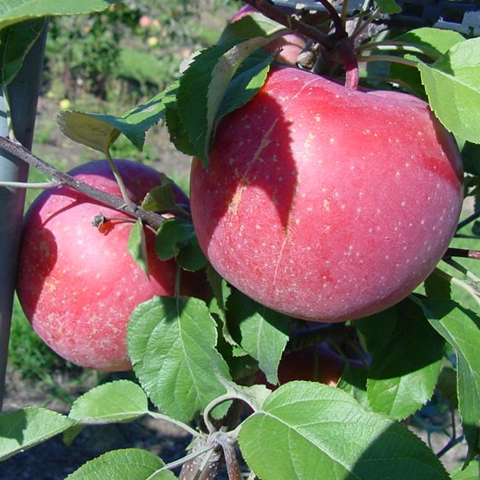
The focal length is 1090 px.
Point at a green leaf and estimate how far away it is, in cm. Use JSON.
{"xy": [332, 443], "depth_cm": 33.3}
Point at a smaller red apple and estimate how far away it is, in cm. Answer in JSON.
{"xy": [89, 267], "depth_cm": 39.5}
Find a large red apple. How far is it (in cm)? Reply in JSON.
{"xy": [326, 198], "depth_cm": 32.2}
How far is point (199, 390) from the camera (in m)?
0.383
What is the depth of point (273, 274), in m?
0.335
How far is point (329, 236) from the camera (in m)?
0.325
